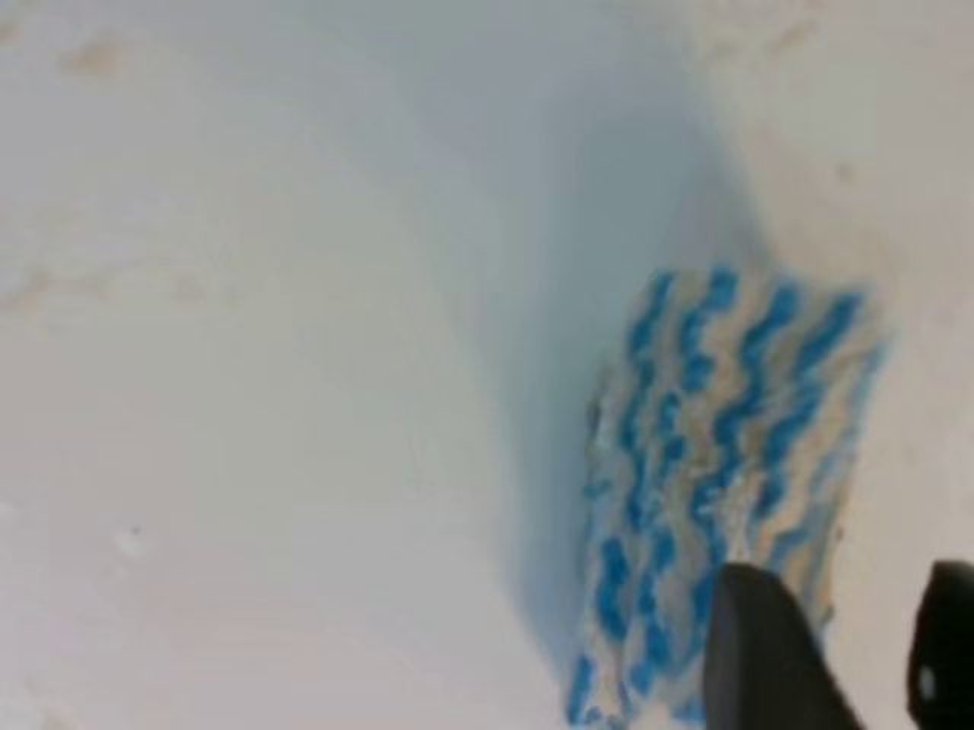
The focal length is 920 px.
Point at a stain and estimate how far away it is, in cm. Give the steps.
Pixel: (96, 61)
Edges: (74, 51), (120, 60)
Size in the image = √((120 − 74)² + (60 − 51)²) = 47 px
Real size ≈ 1.5 cm
Depth = focal length × real size ÷ size in the image = 920 × 1.5 ÷ 47 = 29.4 cm
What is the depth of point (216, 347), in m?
0.276
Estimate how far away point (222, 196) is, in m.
0.280
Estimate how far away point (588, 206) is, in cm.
27.3
